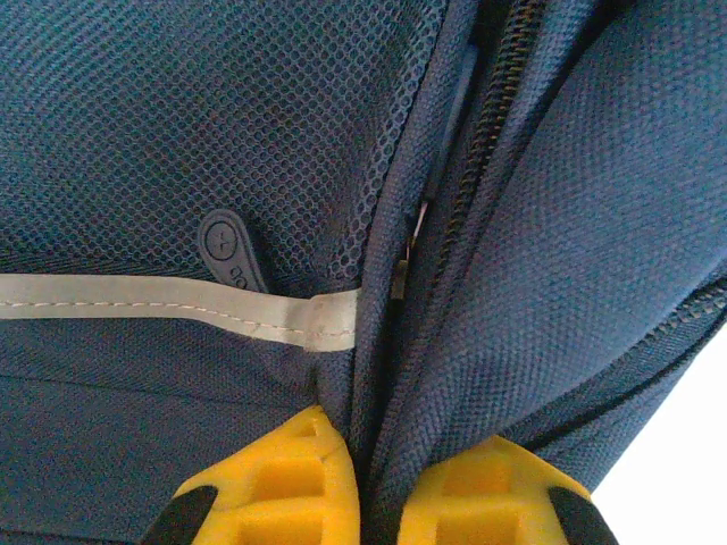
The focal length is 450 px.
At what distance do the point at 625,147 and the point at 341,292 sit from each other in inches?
2.02

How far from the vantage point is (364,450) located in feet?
0.25

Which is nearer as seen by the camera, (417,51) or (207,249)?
(417,51)

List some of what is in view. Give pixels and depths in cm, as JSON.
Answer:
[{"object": "zipper", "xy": [477, 148], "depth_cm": 7.5}]

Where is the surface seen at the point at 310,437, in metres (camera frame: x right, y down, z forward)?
(-0.009, 0.029, 0.080)

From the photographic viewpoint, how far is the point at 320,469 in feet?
0.23

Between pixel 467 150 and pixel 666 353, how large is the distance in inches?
1.98

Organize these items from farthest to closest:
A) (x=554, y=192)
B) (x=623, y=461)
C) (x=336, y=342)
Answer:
(x=623, y=461) → (x=336, y=342) → (x=554, y=192)

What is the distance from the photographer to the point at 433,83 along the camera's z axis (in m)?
0.08

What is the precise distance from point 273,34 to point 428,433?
0.08 meters

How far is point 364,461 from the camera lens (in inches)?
2.94

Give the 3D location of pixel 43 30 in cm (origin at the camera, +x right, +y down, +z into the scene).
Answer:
(-6.8, -5.2, 9.5)

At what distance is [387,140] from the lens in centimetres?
8.0

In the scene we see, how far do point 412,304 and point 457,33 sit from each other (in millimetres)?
47

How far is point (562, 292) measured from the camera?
0.06 m

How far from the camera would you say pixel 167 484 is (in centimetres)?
12.6

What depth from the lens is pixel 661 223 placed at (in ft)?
0.20

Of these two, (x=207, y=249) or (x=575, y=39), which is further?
(x=207, y=249)
